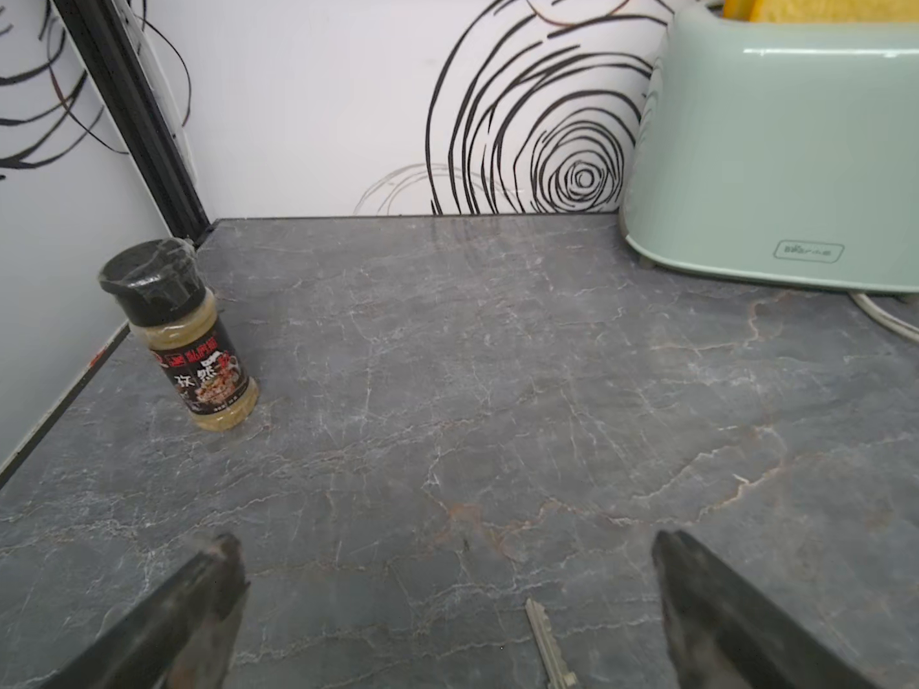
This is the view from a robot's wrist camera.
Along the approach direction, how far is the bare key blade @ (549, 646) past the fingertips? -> 38 millimeters ahead.
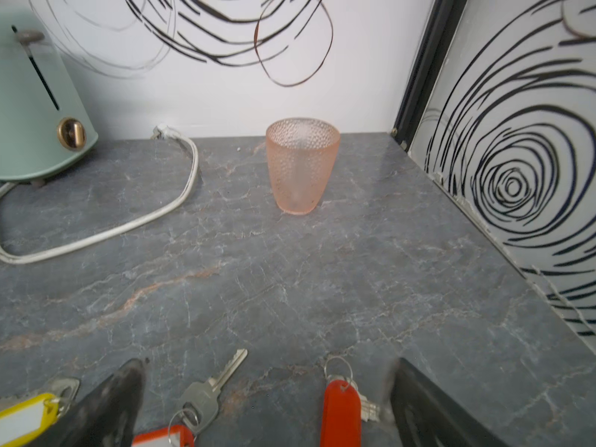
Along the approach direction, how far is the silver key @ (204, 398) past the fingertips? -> 32 millimeters ahead.
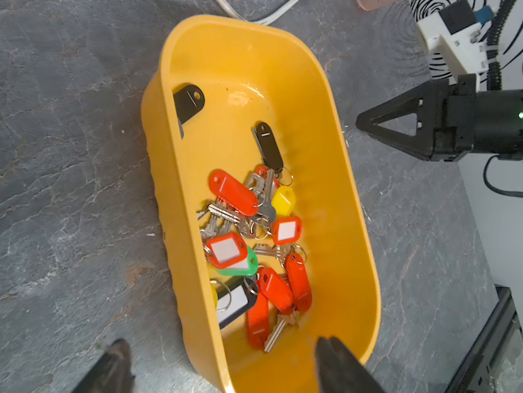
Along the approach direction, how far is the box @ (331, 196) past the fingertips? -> 183 millimeters ahead.
